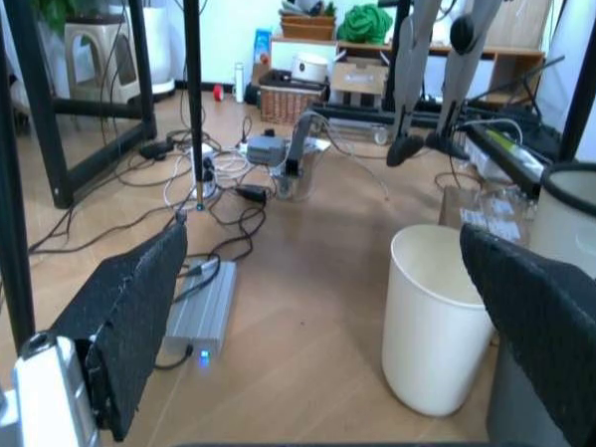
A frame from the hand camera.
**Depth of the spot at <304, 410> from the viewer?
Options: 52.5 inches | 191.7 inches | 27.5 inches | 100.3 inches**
27.5 inches

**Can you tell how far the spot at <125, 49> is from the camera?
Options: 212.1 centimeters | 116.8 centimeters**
212.1 centimeters

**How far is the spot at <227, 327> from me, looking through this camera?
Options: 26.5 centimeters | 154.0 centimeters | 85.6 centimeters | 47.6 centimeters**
85.6 centimeters

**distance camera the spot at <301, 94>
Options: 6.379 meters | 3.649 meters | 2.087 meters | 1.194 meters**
2.087 meters

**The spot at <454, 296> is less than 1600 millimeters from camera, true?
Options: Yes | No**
Yes

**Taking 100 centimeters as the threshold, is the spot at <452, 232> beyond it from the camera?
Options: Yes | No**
No

